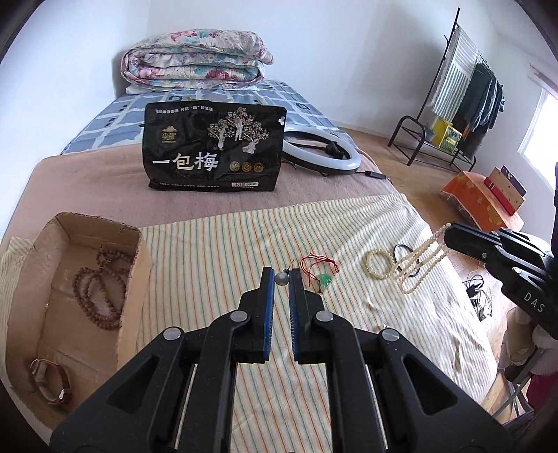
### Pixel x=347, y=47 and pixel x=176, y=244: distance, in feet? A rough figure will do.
6 ft

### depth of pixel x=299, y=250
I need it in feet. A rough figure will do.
1 ft

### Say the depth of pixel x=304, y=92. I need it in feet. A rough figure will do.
5 ft

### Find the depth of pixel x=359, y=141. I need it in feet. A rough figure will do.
5 ft

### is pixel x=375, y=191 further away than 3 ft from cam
no

